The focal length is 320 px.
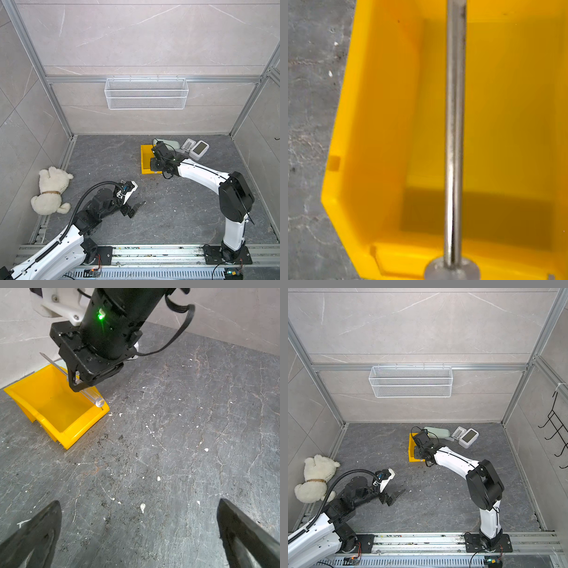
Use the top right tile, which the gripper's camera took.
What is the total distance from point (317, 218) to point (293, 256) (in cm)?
3.0

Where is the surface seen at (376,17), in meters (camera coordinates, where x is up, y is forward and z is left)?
(0.060, 0.170, 0.026)

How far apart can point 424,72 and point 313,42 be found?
0.334 ft

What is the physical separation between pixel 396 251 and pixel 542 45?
152mm

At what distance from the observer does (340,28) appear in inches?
10.36

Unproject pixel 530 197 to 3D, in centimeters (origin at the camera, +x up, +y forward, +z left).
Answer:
(-3.4, 19.4, -6.5)

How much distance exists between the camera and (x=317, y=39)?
0.879ft

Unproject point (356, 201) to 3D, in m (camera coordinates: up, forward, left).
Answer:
(-0.028, 0.163, 0.034)

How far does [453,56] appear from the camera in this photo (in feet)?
0.271

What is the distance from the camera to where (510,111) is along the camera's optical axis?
20.7 centimetres

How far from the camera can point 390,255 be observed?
6.83 inches

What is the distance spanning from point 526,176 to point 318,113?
0.527 feet

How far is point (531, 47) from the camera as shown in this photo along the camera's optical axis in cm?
21.0

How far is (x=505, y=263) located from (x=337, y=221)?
0.084m

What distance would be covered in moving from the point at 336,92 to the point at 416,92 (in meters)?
0.068

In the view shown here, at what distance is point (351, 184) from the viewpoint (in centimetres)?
15.8

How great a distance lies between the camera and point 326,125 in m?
0.251

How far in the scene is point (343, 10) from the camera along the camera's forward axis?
0.266 m
